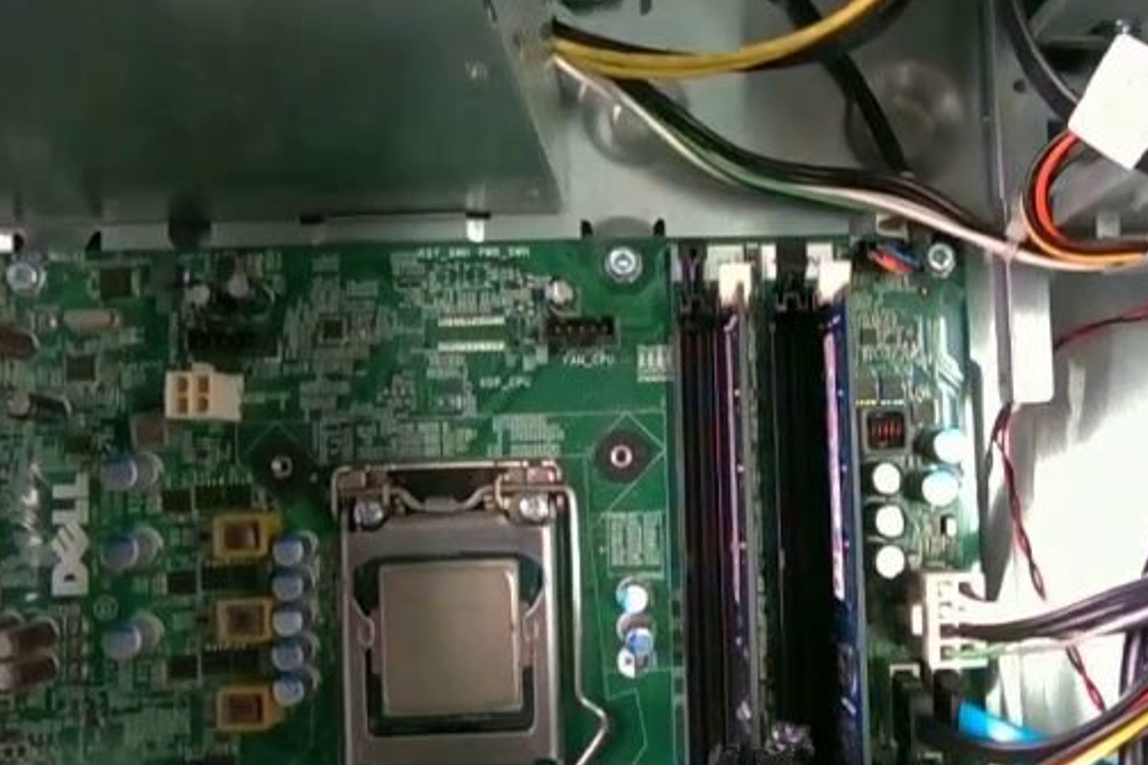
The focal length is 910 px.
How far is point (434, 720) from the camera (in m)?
0.193
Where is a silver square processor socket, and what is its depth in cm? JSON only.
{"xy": [448, 635], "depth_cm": 19.4}
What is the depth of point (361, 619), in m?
0.193
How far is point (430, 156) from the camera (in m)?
0.176
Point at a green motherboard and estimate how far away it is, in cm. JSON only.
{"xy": [612, 329], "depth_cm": 20.1}
